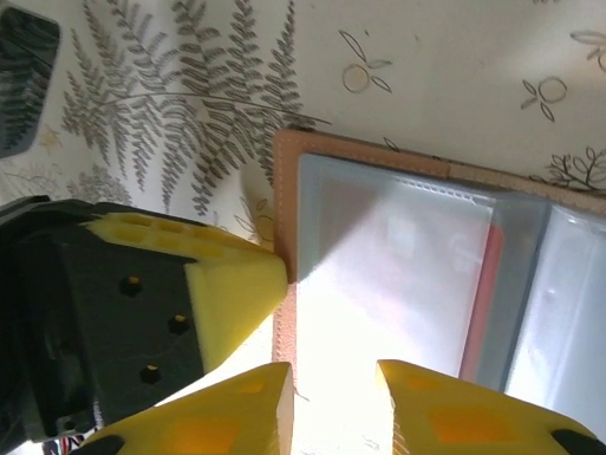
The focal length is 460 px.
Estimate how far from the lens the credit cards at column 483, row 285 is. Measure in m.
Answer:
about 0.117 metres
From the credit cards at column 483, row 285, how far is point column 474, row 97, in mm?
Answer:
about 48 millimetres
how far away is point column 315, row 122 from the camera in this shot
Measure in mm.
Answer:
about 143 millimetres
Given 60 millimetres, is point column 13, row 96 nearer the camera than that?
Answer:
nope
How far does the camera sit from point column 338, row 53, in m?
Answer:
about 0.131 metres
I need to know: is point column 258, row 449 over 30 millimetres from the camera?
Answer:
yep
